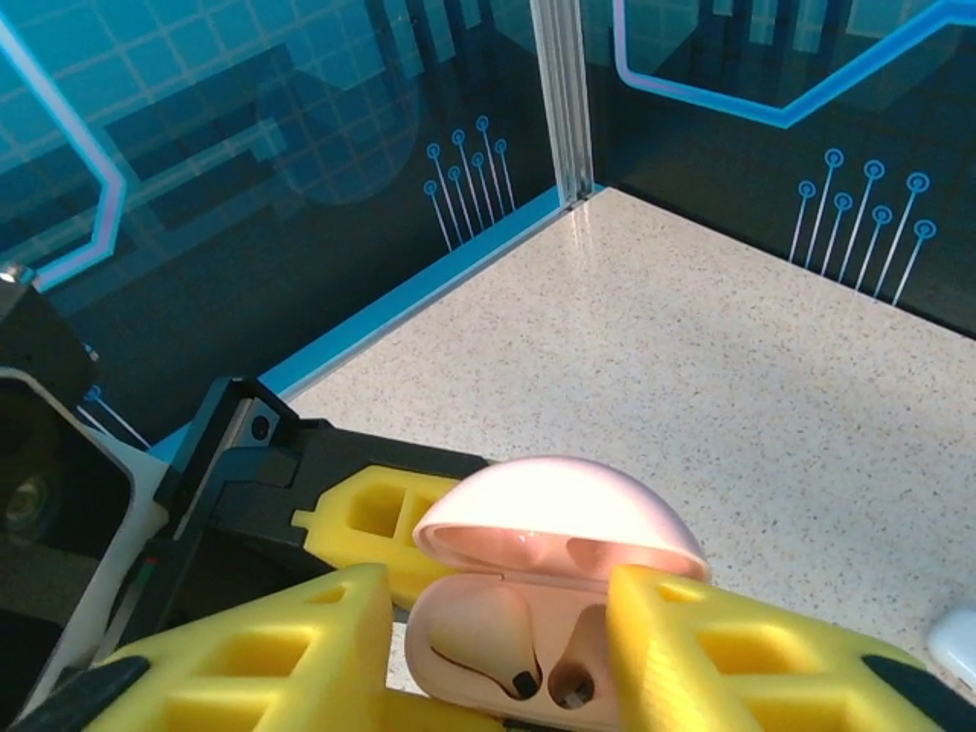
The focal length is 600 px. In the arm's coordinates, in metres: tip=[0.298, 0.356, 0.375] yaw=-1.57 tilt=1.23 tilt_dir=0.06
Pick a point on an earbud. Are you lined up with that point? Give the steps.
Earbud: at (482, 632)
Spot straight below the gripper: (504, 606)
Gap right in the image ≈ -0.003 m
Gap up in the image ≈ -0.004 m
Image right, in the arm's axes = (cos(yaw), sin(yaw)) = (cos(-1.57), sin(-1.57)) = (0.001, -1.000)
Image up, in the arm's axes = (-sin(yaw), cos(yaw)) = (1.000, 0.001)
Move = gap right * image right + gap up * image up = -0.003 * (0.001, -1.000) + (-0.004) * (1.000, 0.001) = (-0.004, 0.003) m
Goal = tip + move = (0.298, 0.356) + (-0.004, 0.003) = (0.294, 0.359) m
Length of the move = sqrt((-0.004)^2 + 0.003^2) = 0.005 m
Lined up (within 0.02 m)? 0.005 < 0.02, so yes
